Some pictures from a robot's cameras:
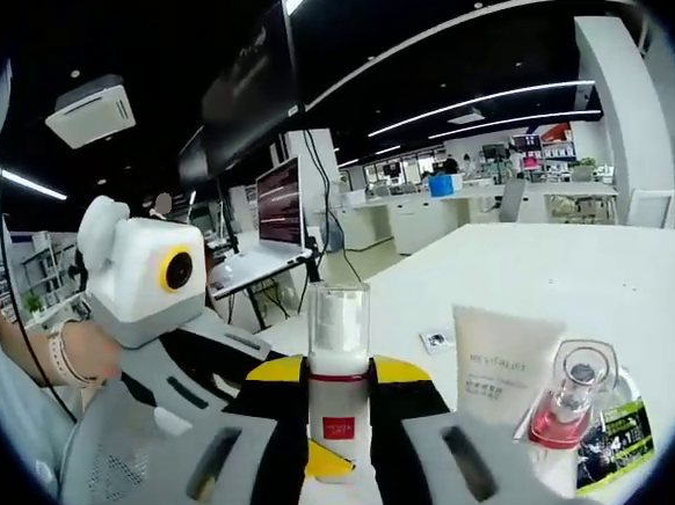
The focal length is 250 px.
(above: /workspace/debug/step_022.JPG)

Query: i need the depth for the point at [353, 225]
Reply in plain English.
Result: The range from the camera to the point at [353, 225] is 3.690 m.
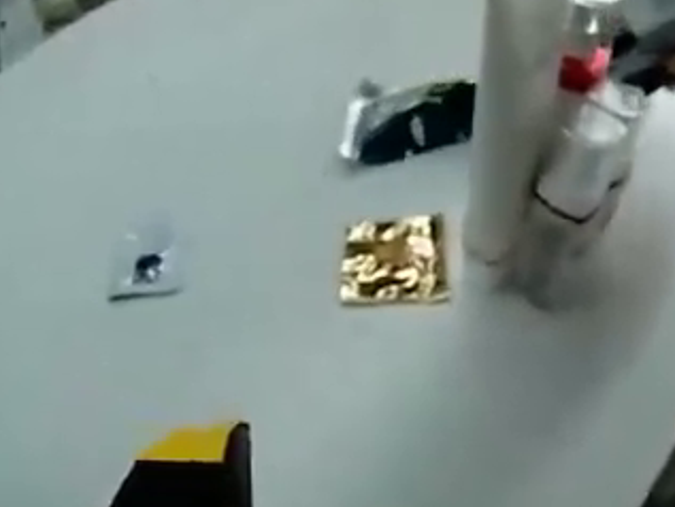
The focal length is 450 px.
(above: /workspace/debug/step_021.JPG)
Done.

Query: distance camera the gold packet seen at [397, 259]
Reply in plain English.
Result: Looking through the camera, the gold packet seen at [397, 259] is about 0.276 m away.
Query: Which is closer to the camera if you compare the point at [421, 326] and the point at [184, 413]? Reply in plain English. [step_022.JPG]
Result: Comparing the point at [421, 326] and the point at [184, 413], the smaller distance from the camera belongs to the point at [184, 413].
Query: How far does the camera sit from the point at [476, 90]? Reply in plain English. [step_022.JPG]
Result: Looking through the camera, the point at [476, 90] is about 3.047 m away.
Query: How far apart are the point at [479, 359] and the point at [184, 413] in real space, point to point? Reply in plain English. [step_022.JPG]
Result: The actual distance between the point at [479, 359] and the point at [184, 413] is close to 0.145 m.
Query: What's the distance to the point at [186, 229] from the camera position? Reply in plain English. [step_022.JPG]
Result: The picture puts the point at [186, 229] at a depth of 0.121 m.
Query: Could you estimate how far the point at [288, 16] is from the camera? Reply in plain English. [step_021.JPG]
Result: The range from the camera to the point at [288, 16] is 0.547 m.
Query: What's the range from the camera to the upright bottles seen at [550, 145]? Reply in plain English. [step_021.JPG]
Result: The camera sees the upright bottles seen at [550, 145] at a depth of 0.170 m.
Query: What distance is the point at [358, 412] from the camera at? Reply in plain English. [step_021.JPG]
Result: Relative to the camera, the point at [358, 412] sits at a depth of 0.222 m.
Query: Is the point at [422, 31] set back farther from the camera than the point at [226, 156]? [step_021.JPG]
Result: Yes
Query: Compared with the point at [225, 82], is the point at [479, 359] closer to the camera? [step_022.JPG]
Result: Yes
